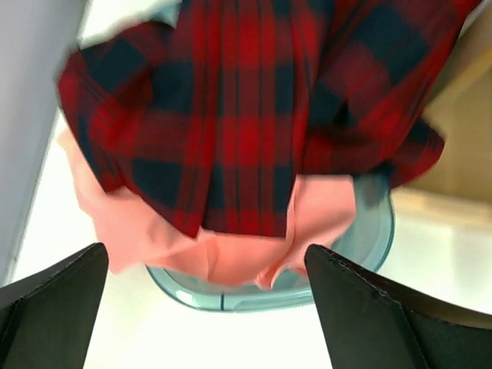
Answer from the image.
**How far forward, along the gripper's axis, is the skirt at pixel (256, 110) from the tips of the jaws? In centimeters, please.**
16.5 cm

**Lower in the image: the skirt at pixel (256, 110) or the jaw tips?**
The jaw tips

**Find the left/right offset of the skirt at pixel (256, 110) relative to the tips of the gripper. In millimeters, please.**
Right by 36 mm

